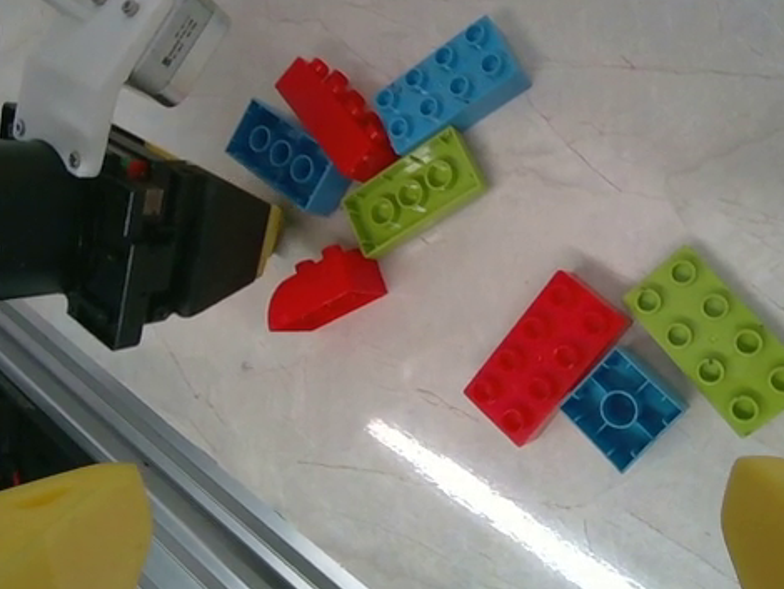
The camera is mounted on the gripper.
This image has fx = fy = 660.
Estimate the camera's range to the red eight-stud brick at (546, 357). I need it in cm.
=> About 25.0 cm.
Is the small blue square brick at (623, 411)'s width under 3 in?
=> yes
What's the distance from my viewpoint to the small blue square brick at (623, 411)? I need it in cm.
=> I'd say 23.6 cm.
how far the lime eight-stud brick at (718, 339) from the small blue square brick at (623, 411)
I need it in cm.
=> I'd say 4.2 cm.
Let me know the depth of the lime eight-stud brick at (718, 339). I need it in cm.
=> I'd estimate 23.1 cm.
